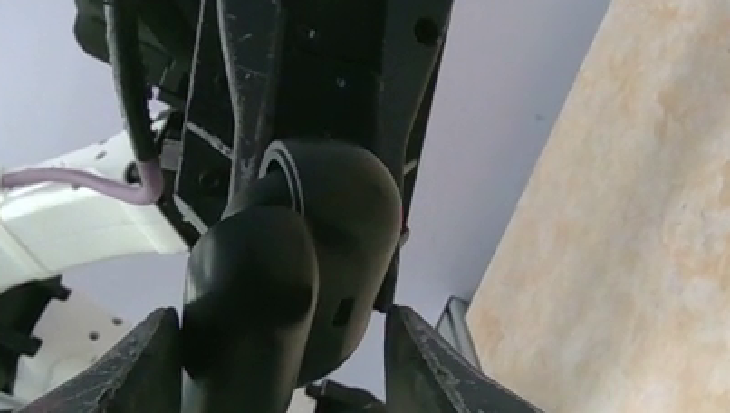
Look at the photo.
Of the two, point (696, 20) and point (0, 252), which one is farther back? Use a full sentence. Comparing how far point (696, 20) and point (0, 252) are from the camera, the farther is point (696, 20).
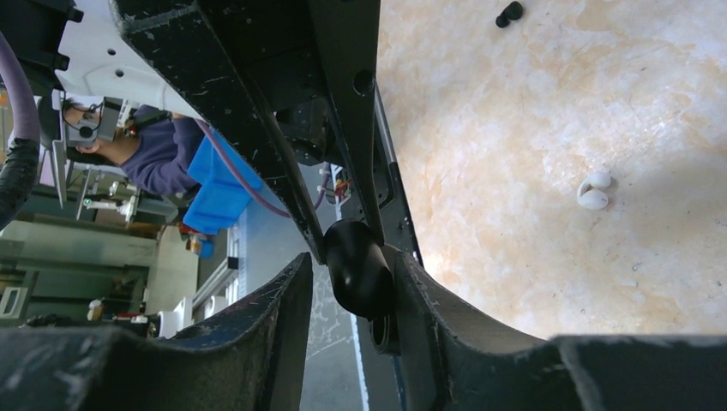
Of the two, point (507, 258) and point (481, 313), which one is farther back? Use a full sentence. Comparing how far point (507, 258) and point (481, 313) are from the camera, the farther is point (507, 258).
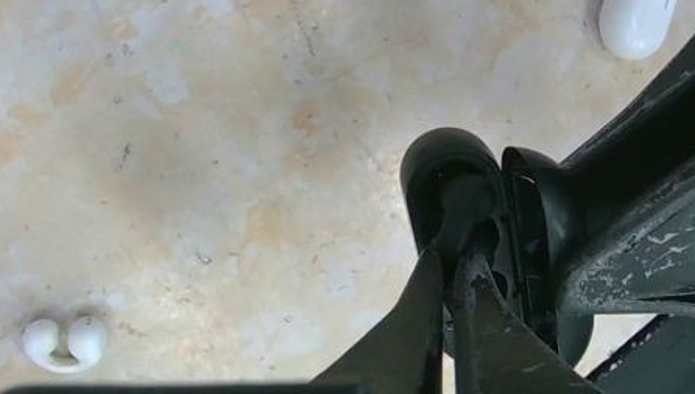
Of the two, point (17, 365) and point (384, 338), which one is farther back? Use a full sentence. Comparing how far point (17, 365) and point (384, 338) are from the camera, the farther is point (17, 365).
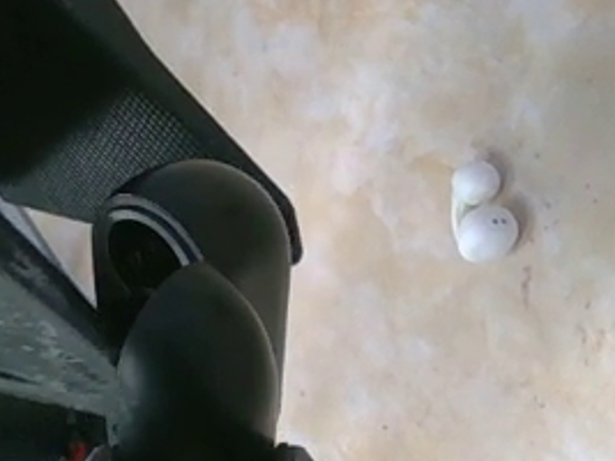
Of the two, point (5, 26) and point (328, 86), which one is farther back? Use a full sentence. Comparing how far point (5, 26) and point (328, 86) are from the camera, the farther is point (328, 86).
